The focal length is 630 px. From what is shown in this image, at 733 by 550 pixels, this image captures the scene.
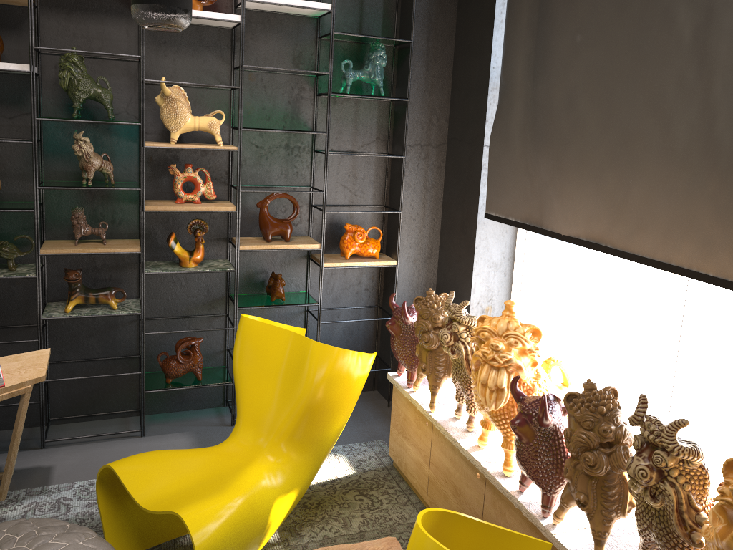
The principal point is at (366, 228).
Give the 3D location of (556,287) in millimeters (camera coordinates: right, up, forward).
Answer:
(1353, -416, 4506)

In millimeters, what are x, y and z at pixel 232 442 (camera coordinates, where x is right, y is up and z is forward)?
(-580, -924, 2738)

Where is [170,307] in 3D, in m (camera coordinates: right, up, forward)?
(-1.16, -0.46, 3.73)

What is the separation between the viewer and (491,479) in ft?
7.71

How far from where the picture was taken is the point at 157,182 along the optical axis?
11.8 feet

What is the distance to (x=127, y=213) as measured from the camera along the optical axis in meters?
3.56

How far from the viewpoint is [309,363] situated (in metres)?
2.60

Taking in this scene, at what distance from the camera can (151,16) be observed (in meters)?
23.2

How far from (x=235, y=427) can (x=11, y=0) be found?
229 cm

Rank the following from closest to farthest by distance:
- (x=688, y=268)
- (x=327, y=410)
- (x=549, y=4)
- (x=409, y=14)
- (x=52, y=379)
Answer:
(x=688, y=268)
(x=327, y=410)
(x=549, y=4)
(x=52, y=379)
(x=409, y=14)

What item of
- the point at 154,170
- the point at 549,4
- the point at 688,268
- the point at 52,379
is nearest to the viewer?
the point at 688,268

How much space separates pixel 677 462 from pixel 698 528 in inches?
6.7

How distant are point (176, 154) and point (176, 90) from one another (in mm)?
396

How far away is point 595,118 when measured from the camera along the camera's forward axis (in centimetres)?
273

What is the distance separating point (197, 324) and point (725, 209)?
2851 mm

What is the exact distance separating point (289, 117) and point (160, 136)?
29.5 inches

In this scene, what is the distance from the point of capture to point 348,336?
4.18m

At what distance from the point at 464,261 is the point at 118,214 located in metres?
2.01

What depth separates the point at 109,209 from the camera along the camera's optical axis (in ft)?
11.5

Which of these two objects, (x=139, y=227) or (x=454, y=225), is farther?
(x=454, y=225)

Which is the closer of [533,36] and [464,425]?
[464,425]

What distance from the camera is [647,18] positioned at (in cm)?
248

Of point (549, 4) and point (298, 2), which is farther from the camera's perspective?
point (298, 2)
